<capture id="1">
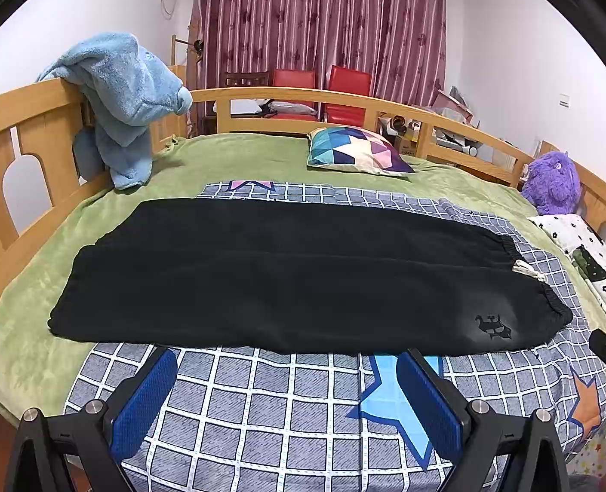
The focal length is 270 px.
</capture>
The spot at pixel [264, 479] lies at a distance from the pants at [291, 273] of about 26.8cm.
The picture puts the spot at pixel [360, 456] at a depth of 18.4cm.
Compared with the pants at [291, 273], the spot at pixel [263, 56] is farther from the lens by 167.7cm.
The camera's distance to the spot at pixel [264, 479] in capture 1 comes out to 15.9cm.
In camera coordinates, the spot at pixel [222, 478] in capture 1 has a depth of 15.4cm.
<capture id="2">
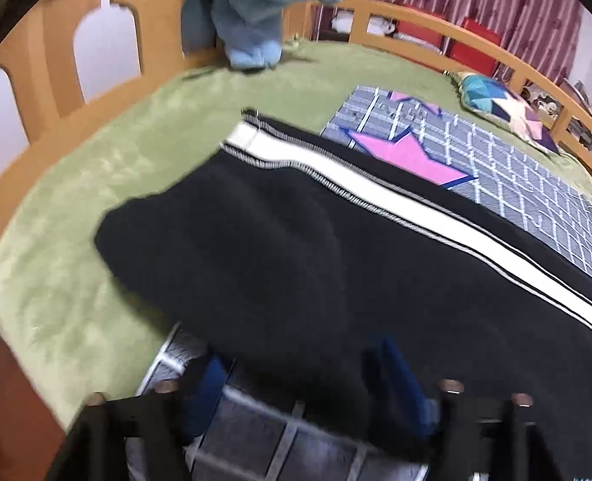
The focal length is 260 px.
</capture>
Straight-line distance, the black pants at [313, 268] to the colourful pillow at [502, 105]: 78.9cm.
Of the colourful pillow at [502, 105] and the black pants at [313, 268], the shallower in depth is the black pants.
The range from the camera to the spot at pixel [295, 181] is 20.1cm.
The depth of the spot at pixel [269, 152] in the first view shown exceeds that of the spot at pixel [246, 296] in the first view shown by 61.0cm.
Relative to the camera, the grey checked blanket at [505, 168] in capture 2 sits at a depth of 31.8cm.
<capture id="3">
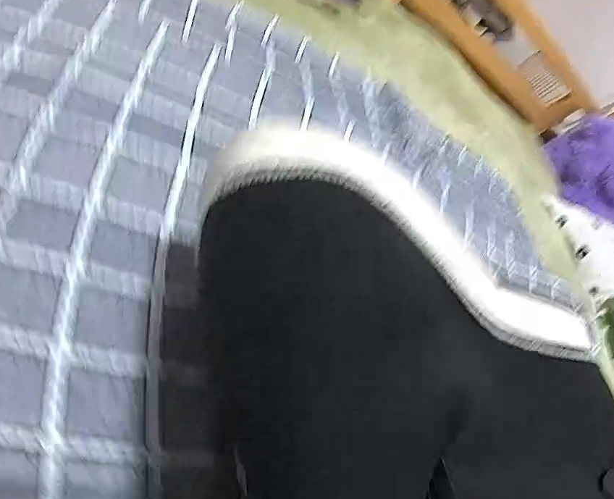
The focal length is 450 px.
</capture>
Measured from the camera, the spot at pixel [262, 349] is 12.1cm away.
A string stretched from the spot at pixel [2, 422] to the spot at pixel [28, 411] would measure 1.2cm.
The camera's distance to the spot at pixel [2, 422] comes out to 12.4cm.
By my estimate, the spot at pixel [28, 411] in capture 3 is 13.3cm from the camera.
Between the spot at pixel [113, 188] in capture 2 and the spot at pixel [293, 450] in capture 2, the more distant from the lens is the spot at pixel [113, 188] in capture 2.
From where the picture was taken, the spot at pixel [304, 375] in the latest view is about 11.3cm away.
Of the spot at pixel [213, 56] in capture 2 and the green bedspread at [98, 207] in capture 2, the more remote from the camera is the spot at pixel [213, 56] in capture 2.
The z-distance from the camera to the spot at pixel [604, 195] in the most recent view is 105.4cm.
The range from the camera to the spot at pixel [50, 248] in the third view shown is 17.4cm.
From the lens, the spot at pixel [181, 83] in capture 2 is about 42.7cm away.
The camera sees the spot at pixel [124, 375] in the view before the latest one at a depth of 11.7cm.
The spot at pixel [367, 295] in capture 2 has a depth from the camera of 15.5cm.
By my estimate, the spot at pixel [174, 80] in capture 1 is 62.2cm from the camera.
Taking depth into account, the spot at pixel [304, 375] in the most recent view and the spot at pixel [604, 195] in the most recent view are 127.1cm apart.
